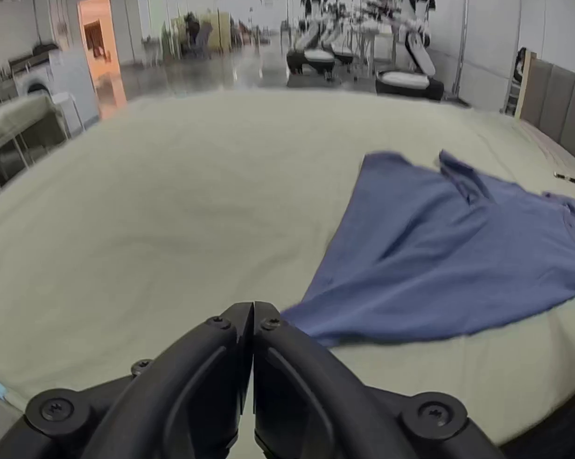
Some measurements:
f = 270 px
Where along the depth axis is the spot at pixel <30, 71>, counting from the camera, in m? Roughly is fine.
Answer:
About 1.22 metres
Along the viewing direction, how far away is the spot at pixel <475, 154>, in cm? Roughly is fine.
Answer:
About 58 centimetres
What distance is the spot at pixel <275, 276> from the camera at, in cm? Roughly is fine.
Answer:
About 30 centimetres
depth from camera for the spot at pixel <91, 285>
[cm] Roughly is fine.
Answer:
About 26 centimetres
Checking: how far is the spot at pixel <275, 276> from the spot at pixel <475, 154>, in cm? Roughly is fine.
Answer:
About 63 centimetres
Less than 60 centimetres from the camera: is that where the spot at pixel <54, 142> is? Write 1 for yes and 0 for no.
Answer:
0
